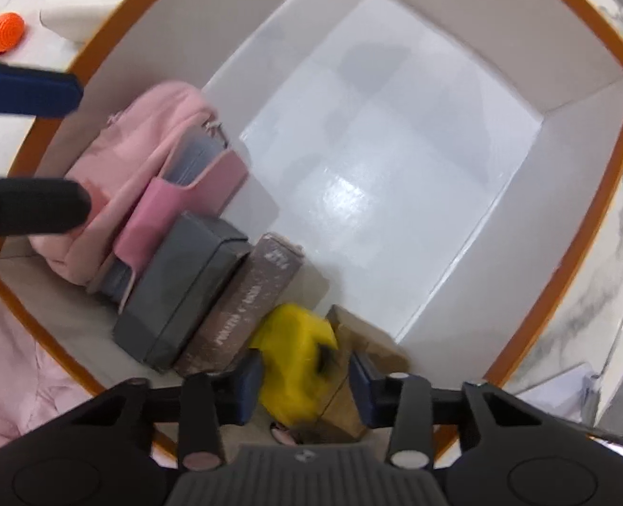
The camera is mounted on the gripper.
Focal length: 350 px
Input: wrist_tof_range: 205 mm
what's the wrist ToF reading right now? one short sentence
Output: The wrist ToF reads 205 mm.
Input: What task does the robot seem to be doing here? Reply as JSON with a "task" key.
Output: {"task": "picking or placing a yellow object in a bin of assorted items"}
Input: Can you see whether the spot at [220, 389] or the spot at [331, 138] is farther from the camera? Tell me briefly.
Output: Looks like the spot at [331, 138].
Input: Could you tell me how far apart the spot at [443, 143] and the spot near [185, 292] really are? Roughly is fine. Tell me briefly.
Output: That's roughly 17 cm.
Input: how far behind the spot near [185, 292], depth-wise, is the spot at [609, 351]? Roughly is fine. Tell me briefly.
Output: by 4 cm
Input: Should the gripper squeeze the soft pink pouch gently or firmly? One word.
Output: Gently
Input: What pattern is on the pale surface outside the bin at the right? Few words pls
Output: grey marble-like veining
